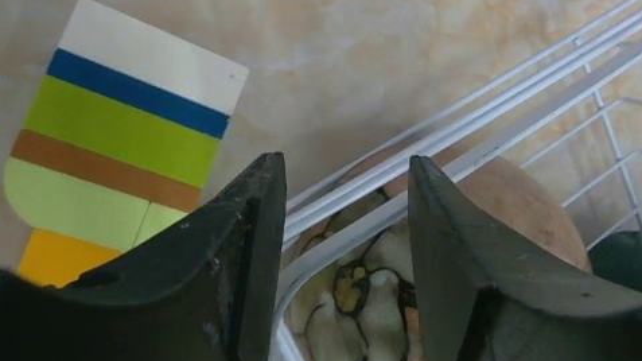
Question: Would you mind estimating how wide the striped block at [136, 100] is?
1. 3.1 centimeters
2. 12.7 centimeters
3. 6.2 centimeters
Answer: 3

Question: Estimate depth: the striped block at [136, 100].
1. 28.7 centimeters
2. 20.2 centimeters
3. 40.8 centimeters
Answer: 2

